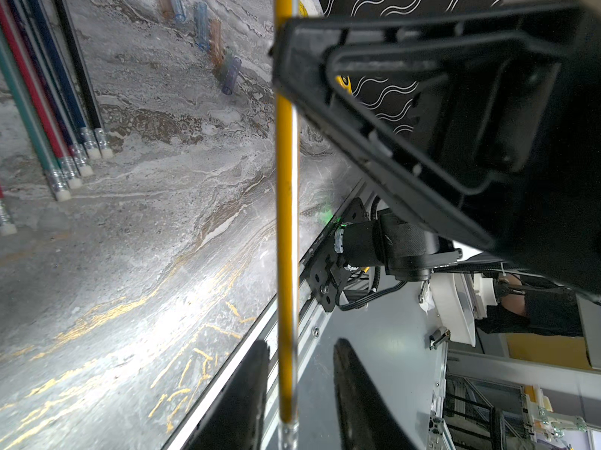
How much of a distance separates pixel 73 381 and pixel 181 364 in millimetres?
64

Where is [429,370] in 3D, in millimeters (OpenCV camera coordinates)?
(310, 326, 618)

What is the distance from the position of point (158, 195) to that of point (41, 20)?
12.4cm

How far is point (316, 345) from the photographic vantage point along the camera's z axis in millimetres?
319

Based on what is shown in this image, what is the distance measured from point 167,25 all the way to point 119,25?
44 mm

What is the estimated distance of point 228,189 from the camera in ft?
0.836

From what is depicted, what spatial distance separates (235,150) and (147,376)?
199mm

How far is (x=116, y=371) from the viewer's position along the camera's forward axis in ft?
0.564

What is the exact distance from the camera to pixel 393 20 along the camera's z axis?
0.218 feet

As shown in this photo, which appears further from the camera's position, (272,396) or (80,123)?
(272,396)

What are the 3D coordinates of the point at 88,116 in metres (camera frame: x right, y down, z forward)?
(-0.148, -0.071, 0.174)

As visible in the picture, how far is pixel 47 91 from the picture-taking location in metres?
0.158

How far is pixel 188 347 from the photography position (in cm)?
20.8

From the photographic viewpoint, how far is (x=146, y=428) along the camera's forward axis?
0.181m

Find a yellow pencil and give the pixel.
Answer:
(285,233)

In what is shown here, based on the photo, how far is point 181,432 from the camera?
19.7 cm

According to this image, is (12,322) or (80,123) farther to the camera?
(80,123)

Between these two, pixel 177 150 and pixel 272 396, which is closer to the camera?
pixel 177 150
